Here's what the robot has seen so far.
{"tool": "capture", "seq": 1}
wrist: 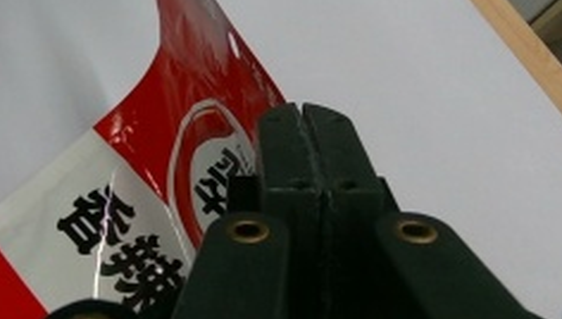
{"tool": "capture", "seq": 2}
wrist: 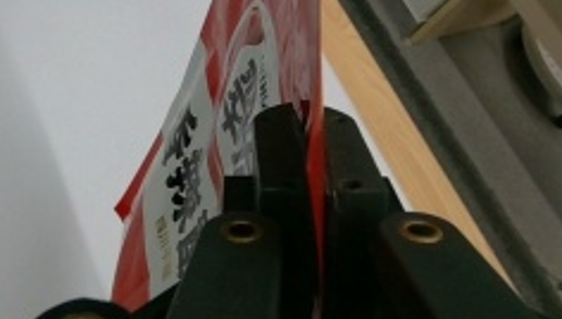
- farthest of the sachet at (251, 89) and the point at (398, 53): The point at (398, 53).
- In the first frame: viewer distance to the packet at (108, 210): 0.231 m.
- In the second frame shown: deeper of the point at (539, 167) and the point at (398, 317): The point at (539, 167).
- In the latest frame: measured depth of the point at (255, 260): 0.067 m.
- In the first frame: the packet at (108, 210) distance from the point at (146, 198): 0.018 m.
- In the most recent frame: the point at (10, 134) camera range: 0.338 m.
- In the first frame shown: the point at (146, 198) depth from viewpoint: 0.238 m.
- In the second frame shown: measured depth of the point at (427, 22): 1.561 m.
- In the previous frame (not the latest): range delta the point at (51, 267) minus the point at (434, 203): -0.103 m.
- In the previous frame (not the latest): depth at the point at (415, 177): 0.317 m.
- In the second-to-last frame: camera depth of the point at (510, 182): 0.347 m.
